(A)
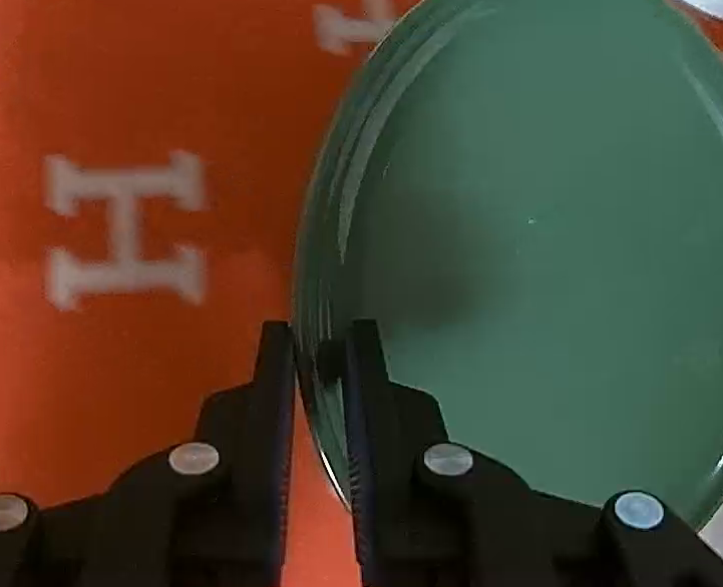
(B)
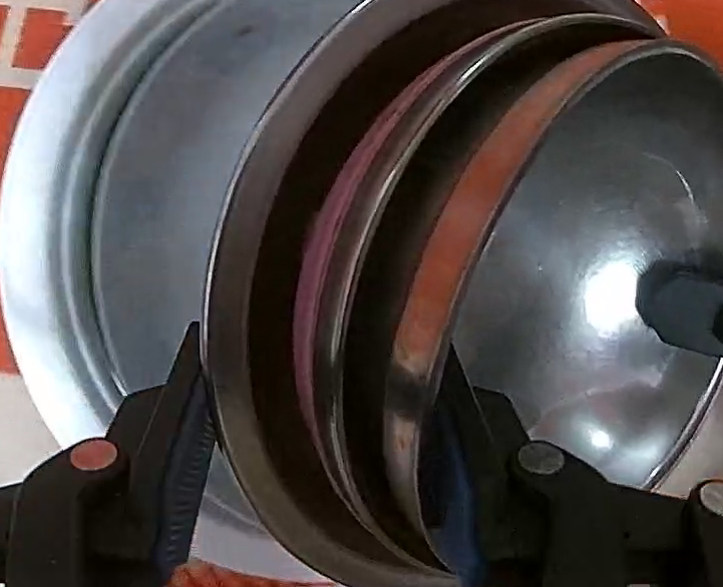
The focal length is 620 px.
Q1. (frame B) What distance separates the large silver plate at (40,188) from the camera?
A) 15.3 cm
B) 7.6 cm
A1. A

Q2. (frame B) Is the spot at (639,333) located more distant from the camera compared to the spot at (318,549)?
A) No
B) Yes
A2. B

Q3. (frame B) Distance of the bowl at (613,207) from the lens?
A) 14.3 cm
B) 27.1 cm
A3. A

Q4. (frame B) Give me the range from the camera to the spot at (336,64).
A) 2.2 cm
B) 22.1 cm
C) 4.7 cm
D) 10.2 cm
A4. D

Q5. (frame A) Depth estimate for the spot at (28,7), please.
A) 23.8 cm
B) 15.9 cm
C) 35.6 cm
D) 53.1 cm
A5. B

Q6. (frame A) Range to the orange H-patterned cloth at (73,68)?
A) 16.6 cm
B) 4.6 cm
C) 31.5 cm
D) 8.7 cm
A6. A

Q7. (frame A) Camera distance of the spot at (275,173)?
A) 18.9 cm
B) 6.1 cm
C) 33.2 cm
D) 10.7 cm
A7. A

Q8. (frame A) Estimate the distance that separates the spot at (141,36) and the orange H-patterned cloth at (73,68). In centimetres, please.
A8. 2.4 cm

